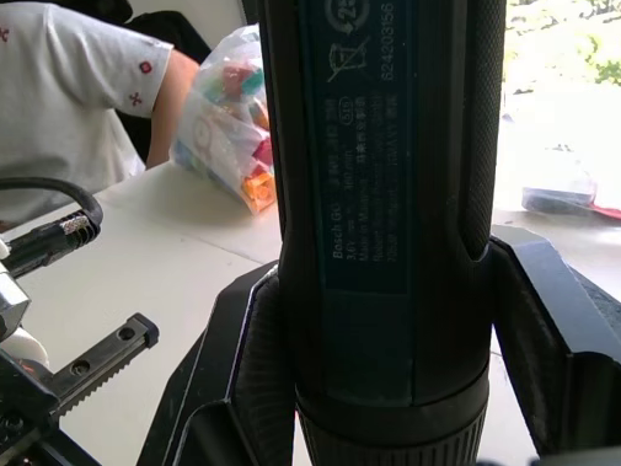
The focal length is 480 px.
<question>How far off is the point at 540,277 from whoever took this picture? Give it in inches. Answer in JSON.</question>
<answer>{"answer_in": 2.7}</answer>
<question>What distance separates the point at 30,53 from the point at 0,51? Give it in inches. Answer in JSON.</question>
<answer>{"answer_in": 1.7}</answer>
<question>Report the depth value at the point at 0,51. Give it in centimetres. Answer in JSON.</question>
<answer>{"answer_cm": 80.2}</answer>
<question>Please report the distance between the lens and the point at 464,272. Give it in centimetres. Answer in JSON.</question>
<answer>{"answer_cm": 7.2}</answer>
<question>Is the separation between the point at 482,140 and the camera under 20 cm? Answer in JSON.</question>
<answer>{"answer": true}</answer>
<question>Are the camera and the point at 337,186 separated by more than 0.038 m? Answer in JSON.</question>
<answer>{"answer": true}</answer>
